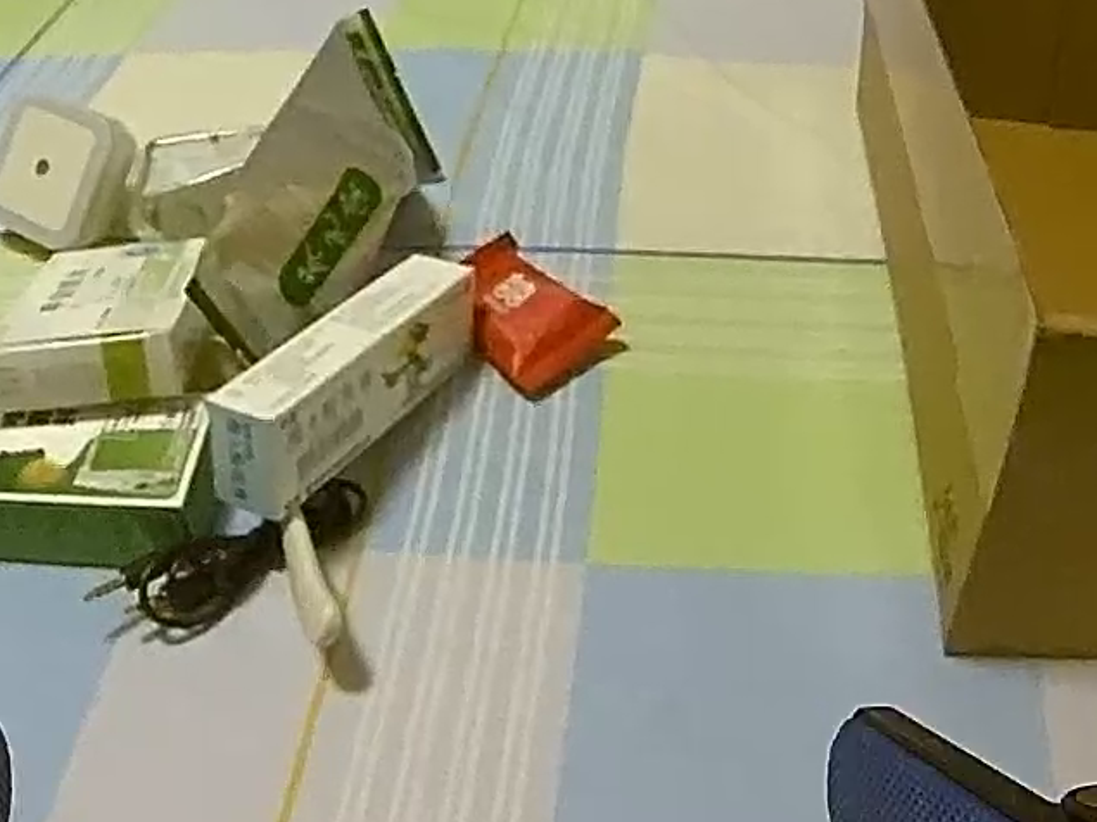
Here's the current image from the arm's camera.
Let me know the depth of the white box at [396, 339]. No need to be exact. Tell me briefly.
It's 44 centimetres away.
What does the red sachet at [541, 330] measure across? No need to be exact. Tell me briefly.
5 centimetres or so.
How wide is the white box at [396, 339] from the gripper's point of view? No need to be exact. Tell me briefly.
Just about 4 centimetres.
